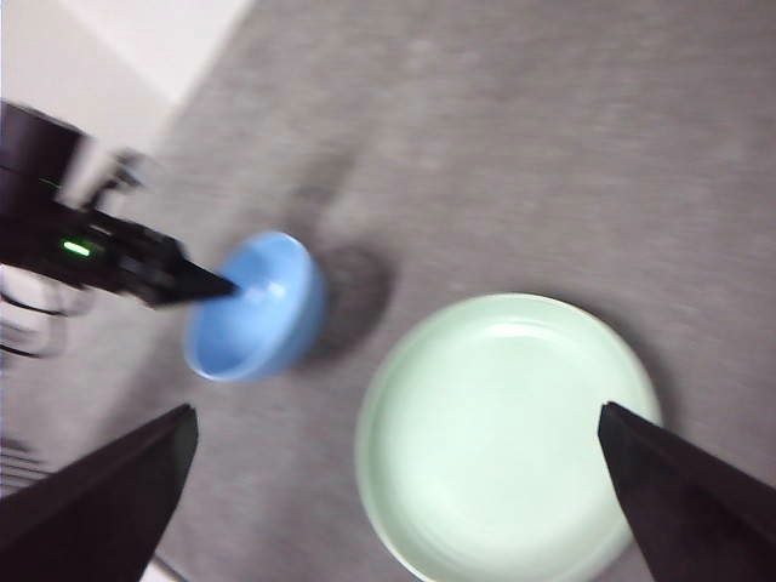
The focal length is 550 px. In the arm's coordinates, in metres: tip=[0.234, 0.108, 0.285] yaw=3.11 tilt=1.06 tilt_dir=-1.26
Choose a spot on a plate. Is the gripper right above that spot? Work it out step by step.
Plate: pixel (509, 438)
Where the gripper would land: (634, 566)
Gap right in the picture ≈ -0.061 m
Gap up in the picture ≈ 0.080 m
Picture right, in the arm's axes = (cos(yaw), sin(yaw)) = (cos(3.11), sin(3.11)) = (-1.000, 0.032)
Picture up, in the arm's axes = (-sin(yaw), cos(yaw)) = (-0.032, -1.000)
Move = gap right × picture right + gap up × picture up = -0.061 × (-1.000, 0.032) + 0.080 × (-0.032, -1.000) = (0.058, -0.082) m
Target = tip + move = (0.234, 0.108) + (0.058, -0.082) = (0.292, 0.026) m
Distance to move = √(0.058² + (-0.082)²) = 0.100 m
Lined up (within 0.02 m)? 0.100 ≥ 0.02, so no
